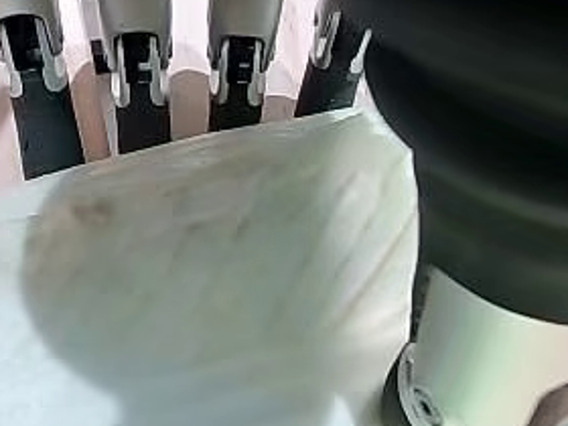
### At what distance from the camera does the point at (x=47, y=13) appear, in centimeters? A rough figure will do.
13 cm from the camera.

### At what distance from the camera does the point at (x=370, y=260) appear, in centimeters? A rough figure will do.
Estimated at 13 cm.

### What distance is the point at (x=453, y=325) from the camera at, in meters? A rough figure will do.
I'd estimate 0.10 m.

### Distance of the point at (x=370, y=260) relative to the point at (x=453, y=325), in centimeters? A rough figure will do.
Best guess: 4 cm.

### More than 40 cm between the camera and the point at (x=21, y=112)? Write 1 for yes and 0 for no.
0

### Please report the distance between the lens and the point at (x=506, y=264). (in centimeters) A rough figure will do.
8 cm.

